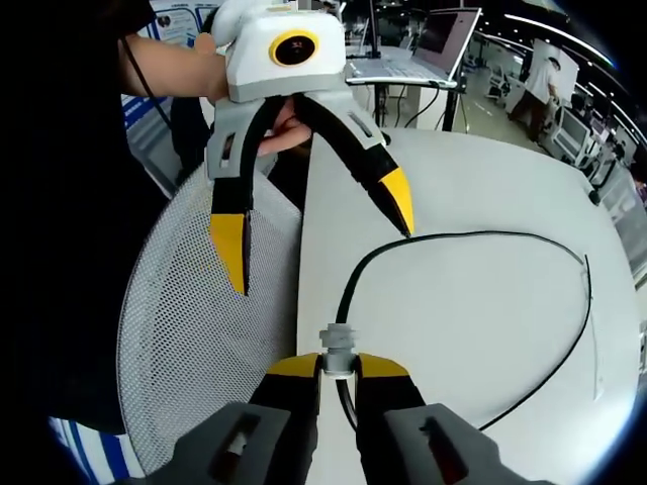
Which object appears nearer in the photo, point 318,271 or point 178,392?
point 178,392

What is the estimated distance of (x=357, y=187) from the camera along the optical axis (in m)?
0.361

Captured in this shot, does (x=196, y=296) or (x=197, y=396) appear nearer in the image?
(x=197, y=396)

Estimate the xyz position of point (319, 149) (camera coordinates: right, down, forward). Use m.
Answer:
(-0.026, -0.228, 0.436)

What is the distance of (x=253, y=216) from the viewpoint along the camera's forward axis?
0.887ft

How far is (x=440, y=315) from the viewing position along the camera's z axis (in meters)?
0.238

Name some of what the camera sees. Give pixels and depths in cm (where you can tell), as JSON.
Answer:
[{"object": "worktop", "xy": [454, 323], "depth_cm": 23.0}, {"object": "cable gland", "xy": [339, 344]}, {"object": "ungripped cable", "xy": [484, 232]}]

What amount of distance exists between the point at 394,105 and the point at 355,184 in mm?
2407

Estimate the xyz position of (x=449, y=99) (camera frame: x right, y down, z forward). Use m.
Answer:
(0.363, -0.472, 0.461)

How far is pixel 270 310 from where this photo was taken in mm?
265

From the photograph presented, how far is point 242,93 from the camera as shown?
9.8cm

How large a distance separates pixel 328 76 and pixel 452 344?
0.297 meters

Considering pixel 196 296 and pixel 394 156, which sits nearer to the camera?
pixel 196 296

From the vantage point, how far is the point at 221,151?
0.111 m

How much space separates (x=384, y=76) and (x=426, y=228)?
1.191 ft

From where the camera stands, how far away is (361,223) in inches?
12.61

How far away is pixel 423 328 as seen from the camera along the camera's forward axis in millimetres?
234

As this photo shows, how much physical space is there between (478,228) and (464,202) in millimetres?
59
